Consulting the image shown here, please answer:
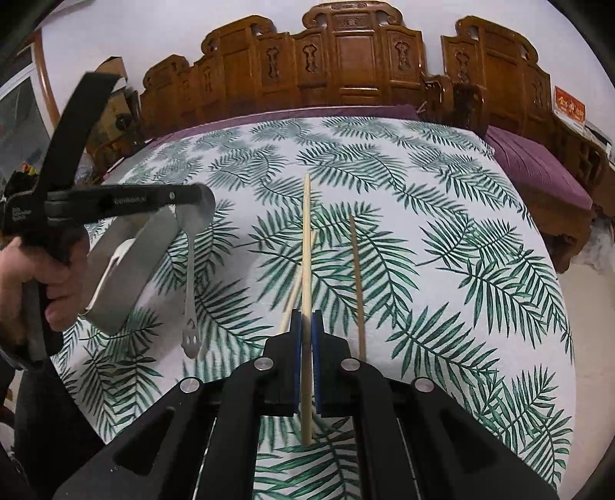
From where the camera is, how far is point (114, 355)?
200 mm

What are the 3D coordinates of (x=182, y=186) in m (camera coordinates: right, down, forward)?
(-0.112, -0.066, 0.188)

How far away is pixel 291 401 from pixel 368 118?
66.3 cm

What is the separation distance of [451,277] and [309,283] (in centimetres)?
16.0

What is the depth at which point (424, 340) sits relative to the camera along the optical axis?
17.6 centimetres

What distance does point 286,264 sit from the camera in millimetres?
253

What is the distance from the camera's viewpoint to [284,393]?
70 millimetres

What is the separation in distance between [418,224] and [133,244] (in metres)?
0.357

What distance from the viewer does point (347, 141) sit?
44.3 centimetres

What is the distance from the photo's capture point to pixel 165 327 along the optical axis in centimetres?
22.0

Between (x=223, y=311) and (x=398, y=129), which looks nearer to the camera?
(x=223, y=311)

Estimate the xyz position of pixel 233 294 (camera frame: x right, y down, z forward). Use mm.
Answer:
(-76, 37, 237)

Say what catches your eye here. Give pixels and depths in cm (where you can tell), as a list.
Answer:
- carved wooden bench (345, 58): 87.9 cm
- pale chopstick (306, 231)
- dark chopstick (358, 285): 21.9 cm
- grey utensil box (115, 304): 21.8 cm
- metal spoon (190, 292)

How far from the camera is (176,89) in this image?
1.207 m

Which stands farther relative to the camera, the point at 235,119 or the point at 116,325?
the point at 235,119

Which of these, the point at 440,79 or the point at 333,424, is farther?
the point at 440,79

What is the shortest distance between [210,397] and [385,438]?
58mm

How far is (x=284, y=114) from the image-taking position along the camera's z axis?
1059 mm
